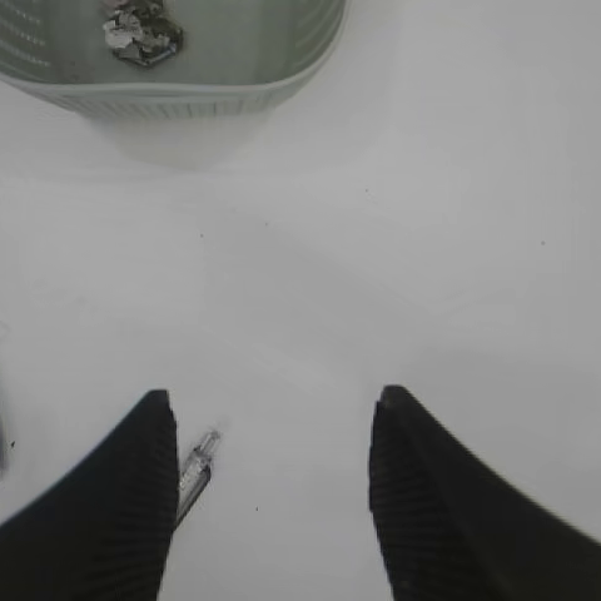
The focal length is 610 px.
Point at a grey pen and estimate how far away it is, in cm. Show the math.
Pixel: (195, 472)
Opposite edges: (186, 515), (205, 435)
Size in the image = sqrt((205 - 186)**2 + (515 - 435)**2) = 82 px
Real size ~ 4.2 cm
Depth = focal length * real size / size in the image = 610 * 4.2 / 82 = 31.2 cm
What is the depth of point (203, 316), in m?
0.321
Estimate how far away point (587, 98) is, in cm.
33.5
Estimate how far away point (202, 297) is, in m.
0.321
